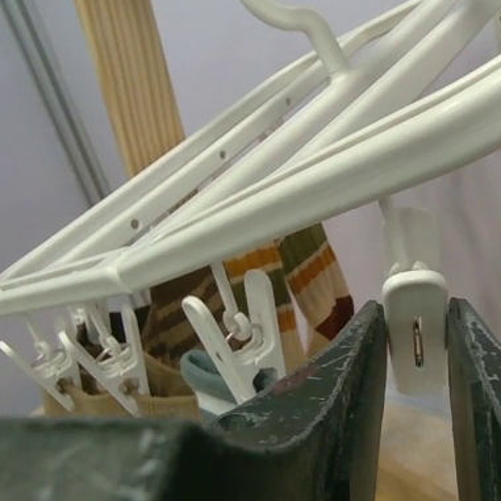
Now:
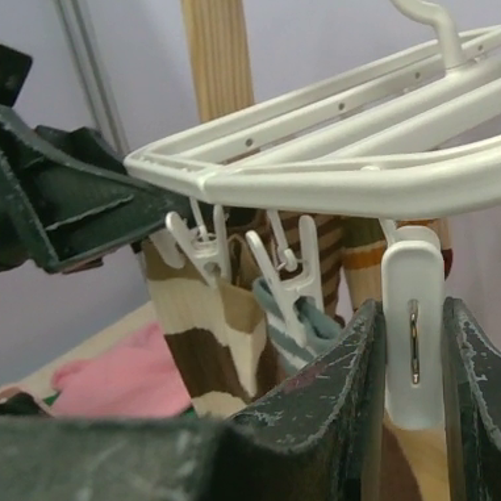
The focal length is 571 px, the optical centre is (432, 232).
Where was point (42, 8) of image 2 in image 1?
[2, 46]
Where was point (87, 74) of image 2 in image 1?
[56, 109]
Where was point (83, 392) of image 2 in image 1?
hidden
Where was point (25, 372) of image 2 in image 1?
hidden
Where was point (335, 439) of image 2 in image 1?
on the gripper
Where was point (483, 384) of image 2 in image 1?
on the gripper
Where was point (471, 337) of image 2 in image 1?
on the gripper
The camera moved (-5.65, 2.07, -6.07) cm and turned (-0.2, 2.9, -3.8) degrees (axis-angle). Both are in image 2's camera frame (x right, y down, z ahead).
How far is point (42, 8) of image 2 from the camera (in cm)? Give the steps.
In image 1: (2, 46)
Lens distortion: too large to triangulate
Estimated depth ≈ 81.3 cm
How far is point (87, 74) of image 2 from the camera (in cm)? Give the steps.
In image 1: (56, 109)
Lens distortion: too large to triangulate
Estimated depth ≈ 87.4 cm
